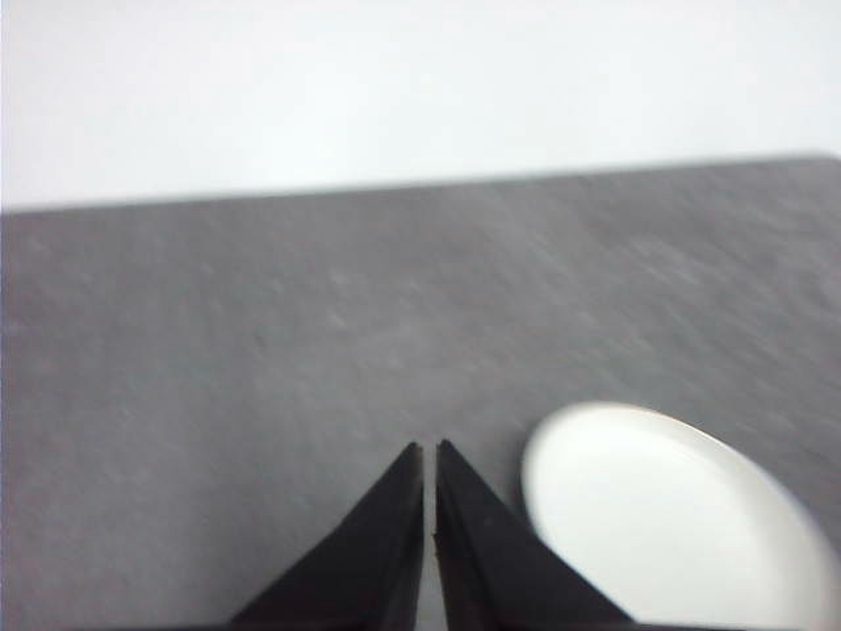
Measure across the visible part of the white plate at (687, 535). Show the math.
Actual span ≈ 22.3 cm
Edge pixels: (527, 507), (814, 522)
Apparent span = sqrt((814 - 527)^2 + (522 - 507)^2) = 287 px
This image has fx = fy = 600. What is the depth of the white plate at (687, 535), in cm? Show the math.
Depth = focal length * actual span / apparent span = 600 * 22.3 / 287 = 46.6 cm
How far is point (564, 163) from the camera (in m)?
0.898
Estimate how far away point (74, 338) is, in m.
0.535
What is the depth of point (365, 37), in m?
0.687
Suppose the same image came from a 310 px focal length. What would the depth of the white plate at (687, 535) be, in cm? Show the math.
Depth = focal length * actual span / apparent span = 310 * 22.3 / 287 = 24.1 cm
